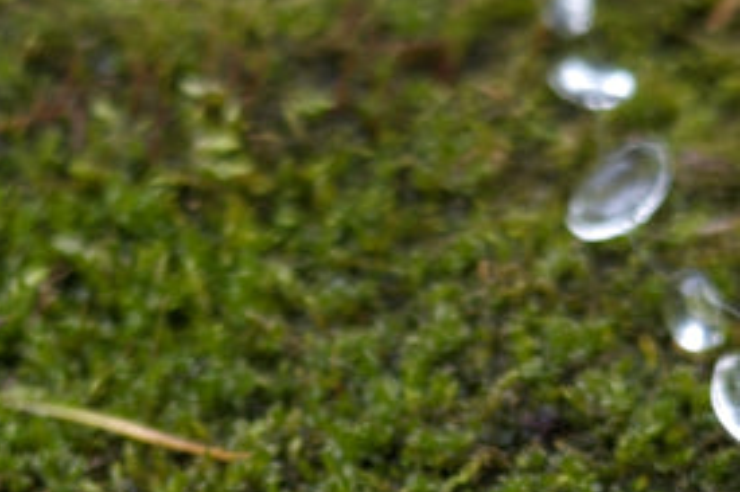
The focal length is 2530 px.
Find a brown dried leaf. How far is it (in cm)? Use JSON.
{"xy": [119, 426], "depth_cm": 30.8}
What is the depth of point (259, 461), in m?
0.303
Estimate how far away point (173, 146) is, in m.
0.341
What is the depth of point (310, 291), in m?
0.323
